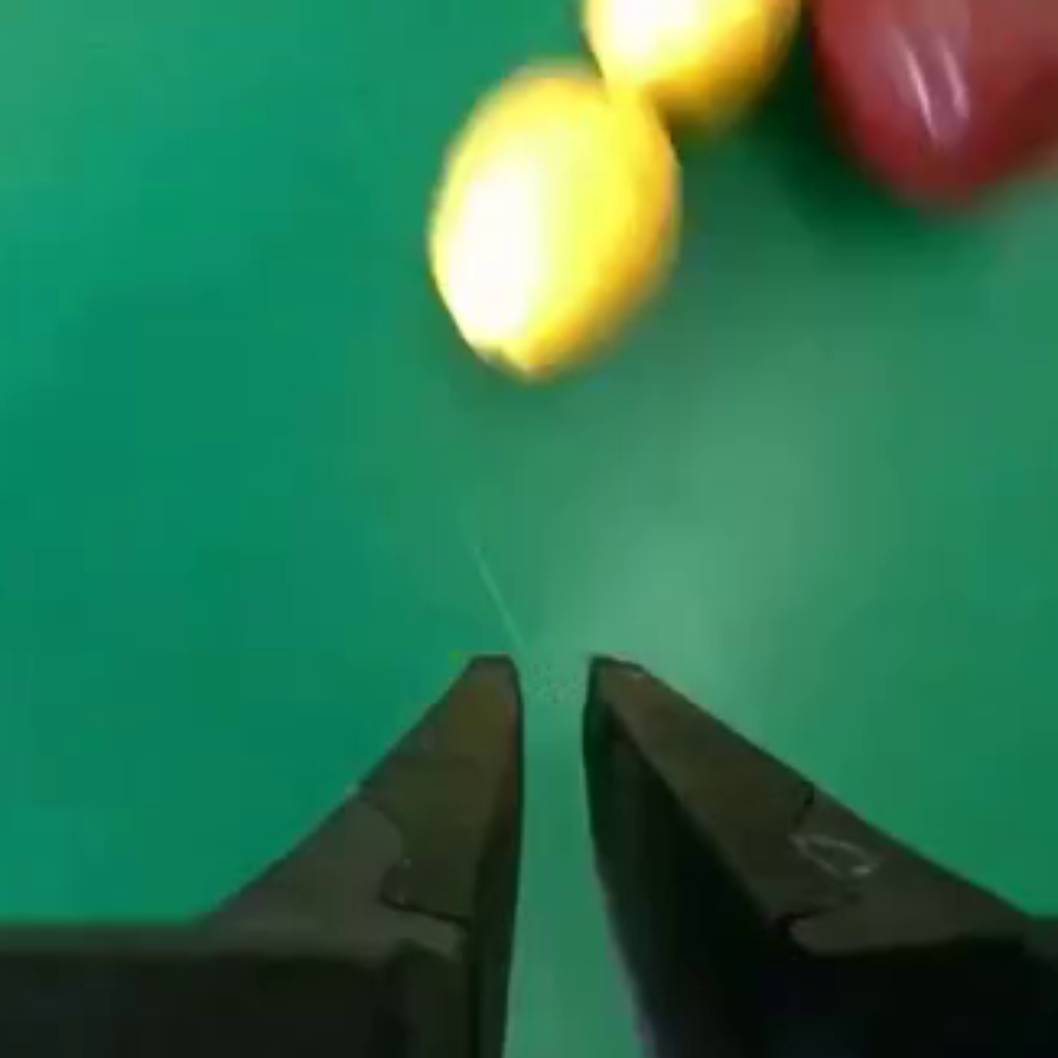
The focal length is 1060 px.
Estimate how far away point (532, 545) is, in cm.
26.5
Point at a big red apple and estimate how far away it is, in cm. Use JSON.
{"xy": [994, 21], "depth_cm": 23.1}
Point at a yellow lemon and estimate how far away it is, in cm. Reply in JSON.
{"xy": [555, 226], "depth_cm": 23.0}
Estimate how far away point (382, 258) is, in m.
0.27
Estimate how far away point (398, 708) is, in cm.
25.9
